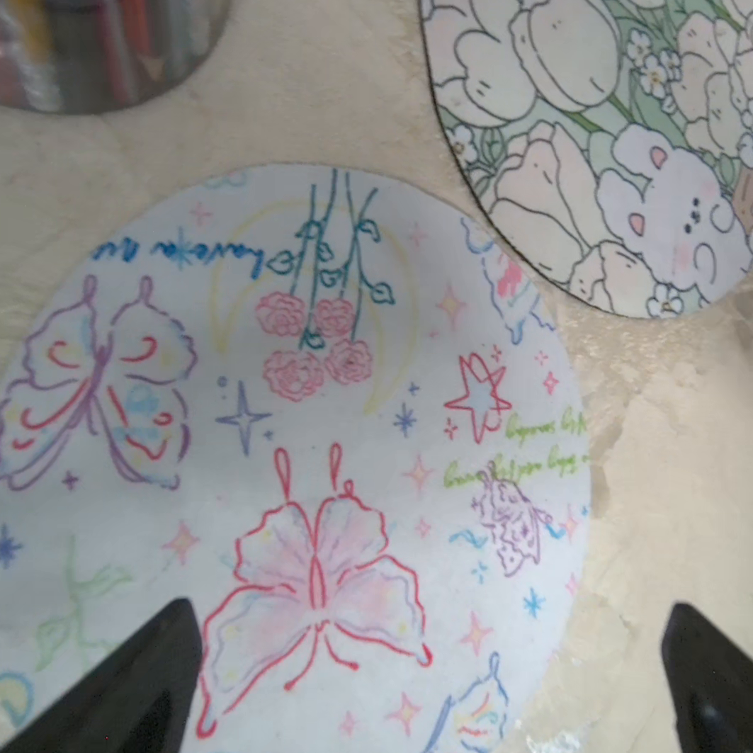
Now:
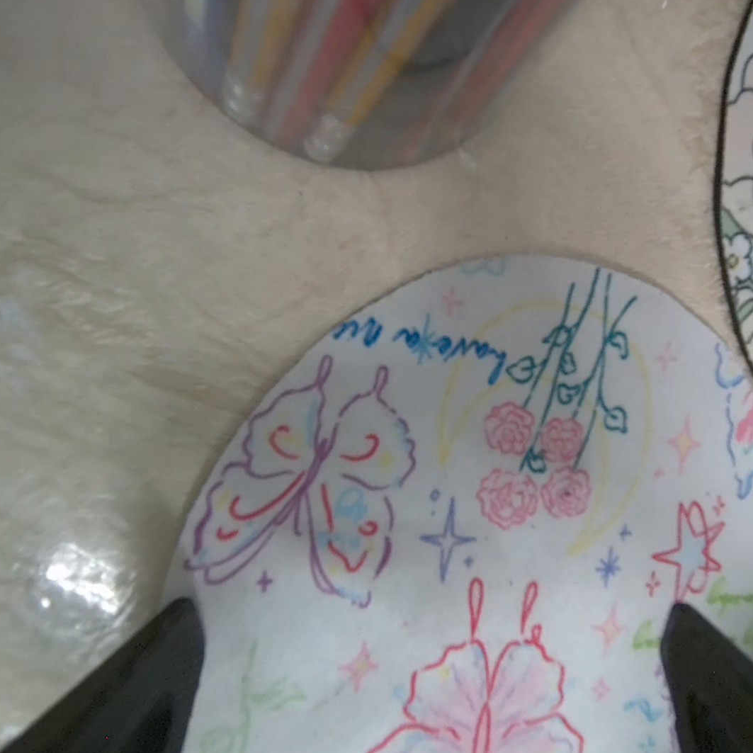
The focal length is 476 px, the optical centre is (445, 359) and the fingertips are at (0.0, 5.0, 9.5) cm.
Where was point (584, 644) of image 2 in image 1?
[397, 490]
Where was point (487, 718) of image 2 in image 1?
[319, 569]
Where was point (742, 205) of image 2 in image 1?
[456, 101]
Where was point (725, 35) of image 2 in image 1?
out of view
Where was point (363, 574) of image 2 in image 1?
[167, 460]
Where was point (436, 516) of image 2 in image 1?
[228, 400]
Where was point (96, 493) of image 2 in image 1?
out of view
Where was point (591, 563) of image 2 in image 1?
[387, 419]
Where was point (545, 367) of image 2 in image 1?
[303, 257]
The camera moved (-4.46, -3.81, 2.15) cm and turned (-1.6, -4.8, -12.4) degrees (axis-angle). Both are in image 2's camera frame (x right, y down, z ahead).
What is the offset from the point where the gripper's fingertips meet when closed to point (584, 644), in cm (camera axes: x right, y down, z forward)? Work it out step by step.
Same point in image 1: (397, 490)
Lens distortion: small
With the camera's turn undone = (397, 490) rotated by (1.6, 4.8, 12.4) degrees = (412, 466)
Shift in y = 466 − 644 = -178 px
Pixels from centre = 466 − 359 = 107 px
Depth = (focal length × move down − pixels from centre × move ahead) / shift = (476 × (-3.81) − 107 × 2.15) / (-178) = (-1813.56 − 230.05) / (-178) = -2043.61 / (-178) = 11.5 cm
Right of the camera ≈ 3.4 cm
Down from the camera ≈ 6.5 cm
From the fingertips = (right, down, depth) − fingertips = (3.4, 6.5, 11.5) − (0.0, 5.0, 9.5) = (3.4, 1.5, 2.0) cm
Would the fingertips close on that exact spot? no
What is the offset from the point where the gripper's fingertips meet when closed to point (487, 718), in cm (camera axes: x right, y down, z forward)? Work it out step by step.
Same point in image 1: (319, 569)
Lens distortion: small
With the camera's turn undone = (319, 569) rotated by (1.6, 4.8, 12.4) degrees = (323, 523)
Shift in y = 523 − 718 = -195 px
Pixels from centre = 523 − 359 = 164 px
Depth = (focal length × move down − pixels from centre × move ahead) / shift = (476 × (-3.81) − 164 × 2.15) / (-195) = (-1813.56 − 352.6) / (-195) = -2166.16 / (-195) = 11.1 cm
Right of the camera ≈ 1.0 cm
Down from the camera ≈ 7.9 cm
From the fingertips = (right, down, depth) − fingertips = (1.0, 7.9, 11.1) − (0.0, 5.0, 9.5) = (1.0, 2.9, 1.6) cm
Would the fingertips close on that exact spot? no
